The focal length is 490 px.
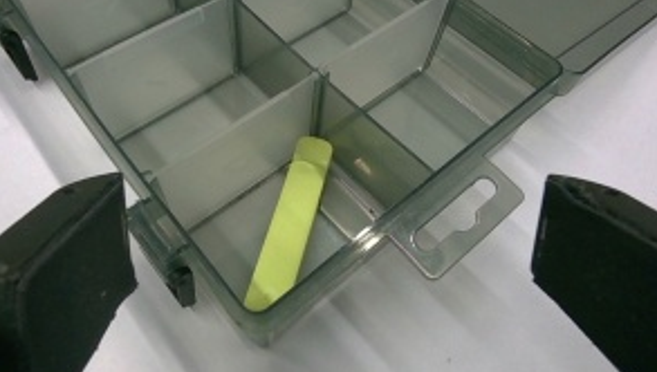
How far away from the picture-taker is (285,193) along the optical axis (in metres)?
0.164

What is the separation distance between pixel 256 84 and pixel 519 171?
0.109m

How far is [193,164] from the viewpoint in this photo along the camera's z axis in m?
0.139

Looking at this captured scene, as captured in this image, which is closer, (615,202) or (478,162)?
(615,202)

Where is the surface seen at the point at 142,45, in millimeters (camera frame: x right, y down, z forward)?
(-62, -47, 156)

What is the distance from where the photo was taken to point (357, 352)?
6.07 inches

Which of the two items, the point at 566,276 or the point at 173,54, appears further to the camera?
the point at 173,54

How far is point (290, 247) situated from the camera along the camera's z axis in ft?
0.508

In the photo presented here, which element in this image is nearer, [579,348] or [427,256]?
[427,256]

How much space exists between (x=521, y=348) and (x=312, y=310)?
0.067m

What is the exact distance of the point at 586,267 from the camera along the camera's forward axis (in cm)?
8.5

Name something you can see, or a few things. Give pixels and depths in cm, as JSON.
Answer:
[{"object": "yellow stick", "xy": [290, 222], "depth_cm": 15.9}]

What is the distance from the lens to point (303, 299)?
12.3cm

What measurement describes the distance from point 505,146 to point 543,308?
0.064 metres

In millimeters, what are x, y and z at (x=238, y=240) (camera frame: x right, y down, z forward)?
(-31, 19, 167)

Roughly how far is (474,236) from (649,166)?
0.106m

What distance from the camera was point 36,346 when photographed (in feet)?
0.197

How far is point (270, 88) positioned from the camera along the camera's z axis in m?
0.189
